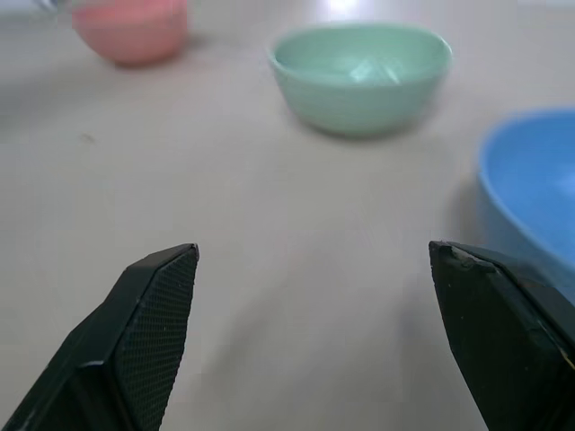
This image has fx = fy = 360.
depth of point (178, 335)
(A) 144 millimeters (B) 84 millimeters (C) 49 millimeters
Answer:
(B)
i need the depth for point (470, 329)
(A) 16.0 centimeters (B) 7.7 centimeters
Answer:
(B)
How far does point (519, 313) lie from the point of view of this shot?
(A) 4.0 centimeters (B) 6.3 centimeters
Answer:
(B)
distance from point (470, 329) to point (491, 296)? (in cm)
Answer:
1.2 centimeters
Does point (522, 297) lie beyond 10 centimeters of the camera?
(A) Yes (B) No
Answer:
(B)
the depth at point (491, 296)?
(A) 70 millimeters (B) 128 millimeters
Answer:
(A)
